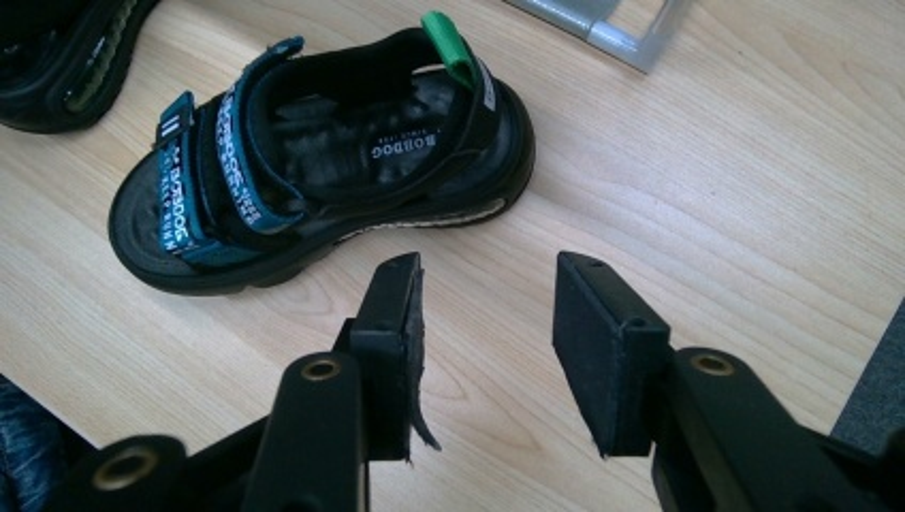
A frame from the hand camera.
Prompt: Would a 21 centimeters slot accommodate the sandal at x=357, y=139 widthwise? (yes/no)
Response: Yes

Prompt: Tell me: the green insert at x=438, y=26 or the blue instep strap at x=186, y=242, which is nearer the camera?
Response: The closer one is the green insert.

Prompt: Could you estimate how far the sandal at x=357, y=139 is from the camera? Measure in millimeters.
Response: The depth is 206 millimeters.

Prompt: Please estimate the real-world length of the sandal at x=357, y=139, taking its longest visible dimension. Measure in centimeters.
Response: My estimate is 18.2 centimeters.

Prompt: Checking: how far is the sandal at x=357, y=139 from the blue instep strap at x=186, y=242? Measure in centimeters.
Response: Around 8.2 centimeters, point to point.

